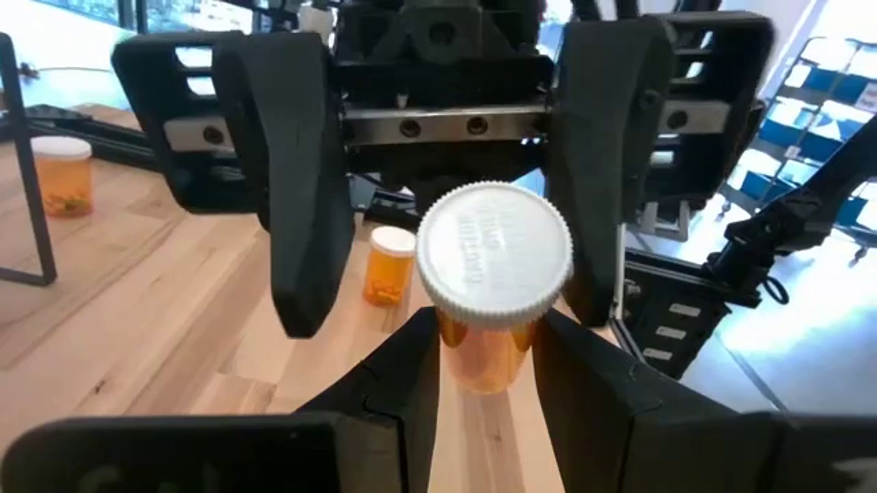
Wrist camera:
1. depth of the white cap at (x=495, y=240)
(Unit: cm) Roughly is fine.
~7 cm.
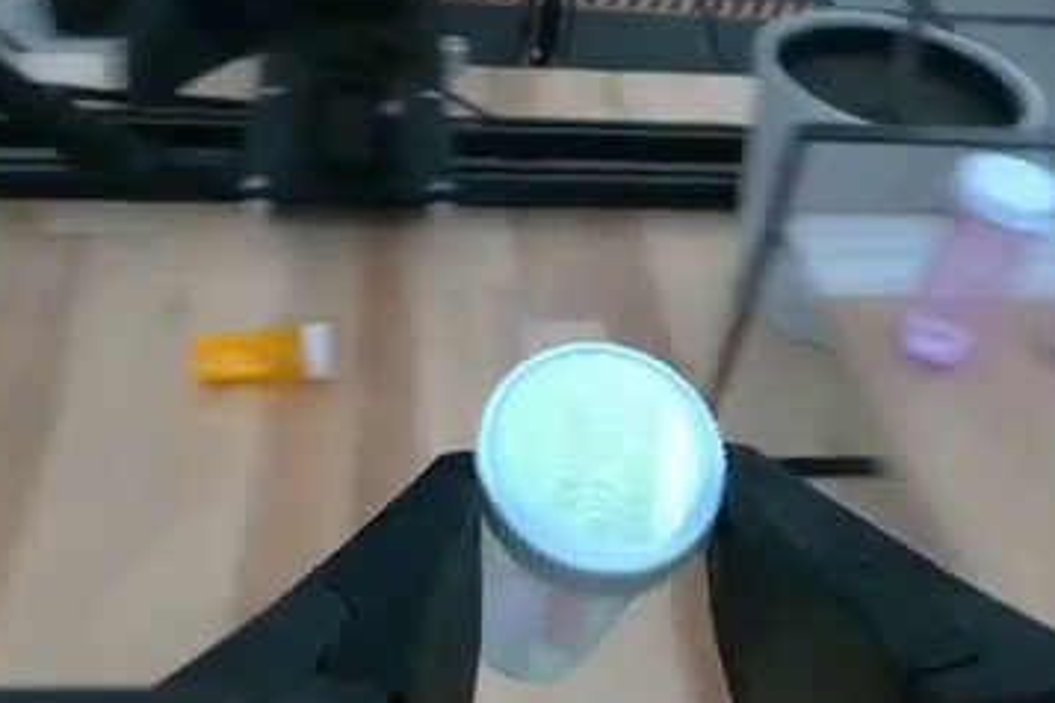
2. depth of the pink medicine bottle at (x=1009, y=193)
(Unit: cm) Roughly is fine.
~25 cm.
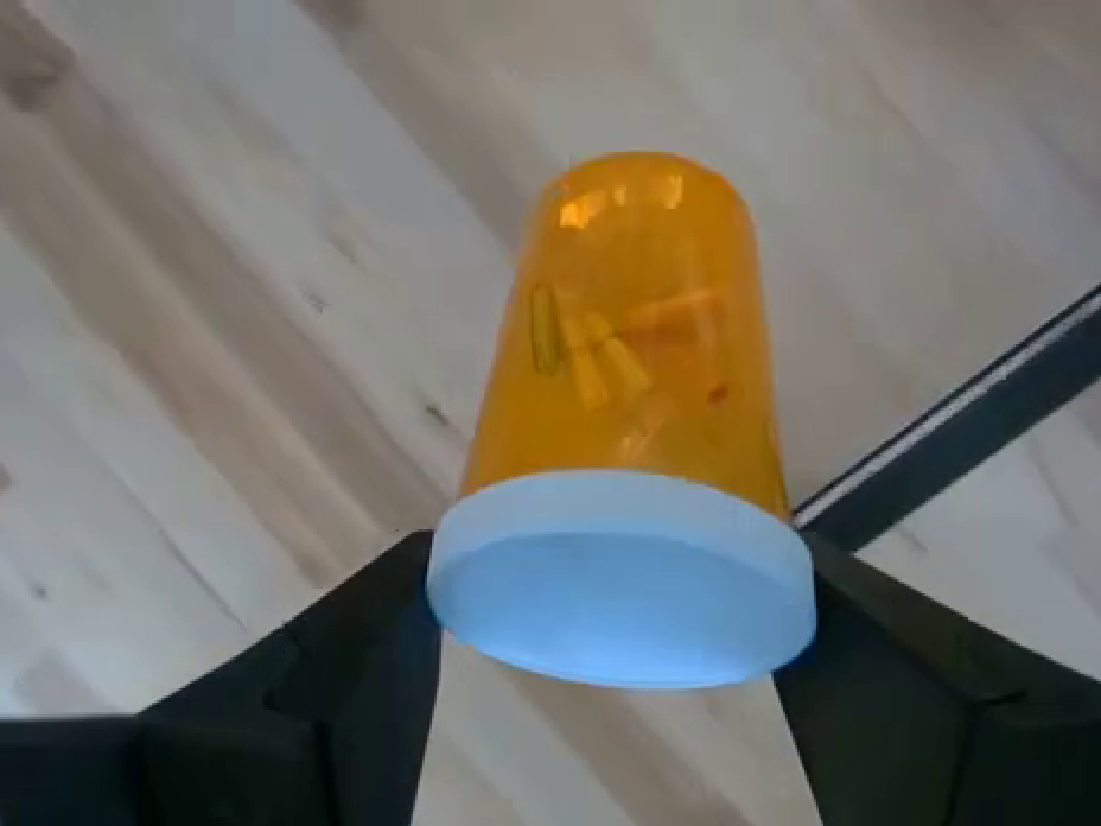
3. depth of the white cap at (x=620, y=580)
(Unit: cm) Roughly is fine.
~8 cm.
